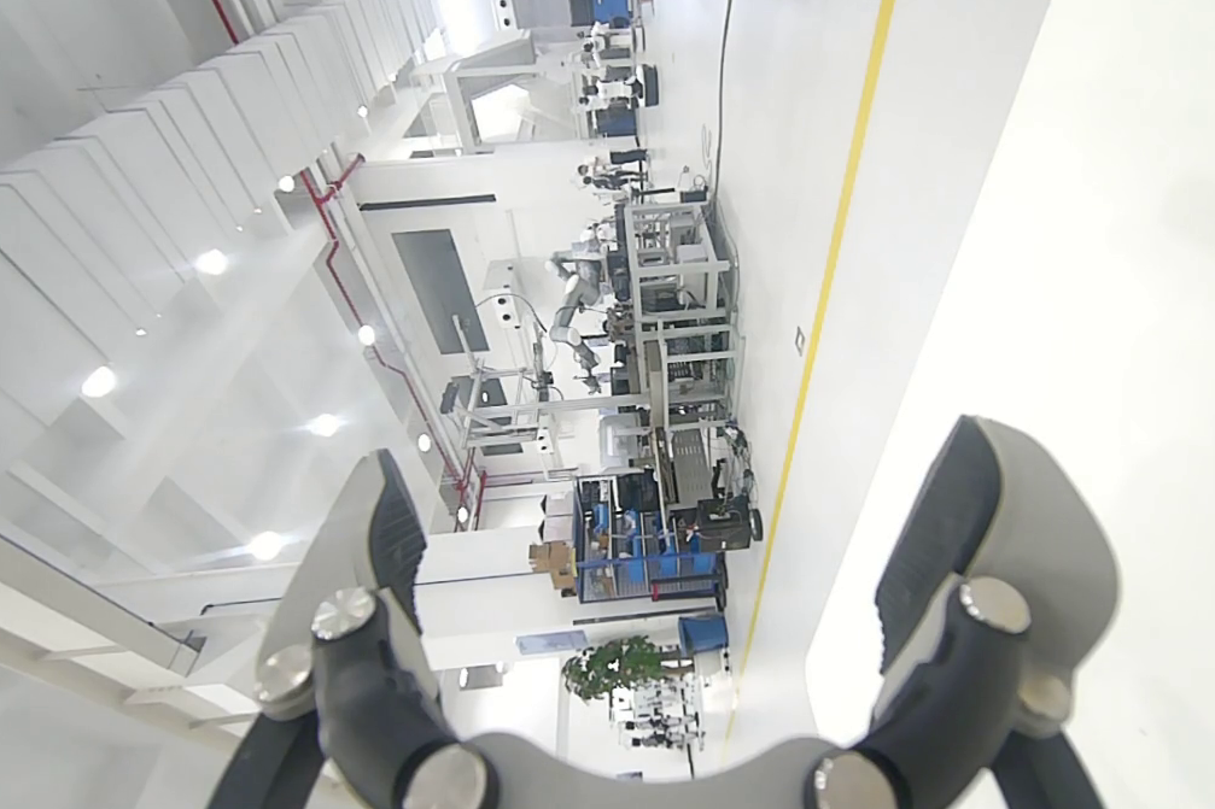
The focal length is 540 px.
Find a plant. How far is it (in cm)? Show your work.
Position in the image: (628, 661)
Endpoints: (564, 683), (660, 651)
Apparent size = sqrt((660 - 564)^2 + (683 - 651)^2) = 101 px
Actual size ≈ 112.8 cm
Depth = focal length * actual size / apparent size = 540 * 112.8 / 101 = 603.1 cm
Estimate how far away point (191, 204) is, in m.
4.00
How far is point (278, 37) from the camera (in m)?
4.35
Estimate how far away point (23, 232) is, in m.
3.24
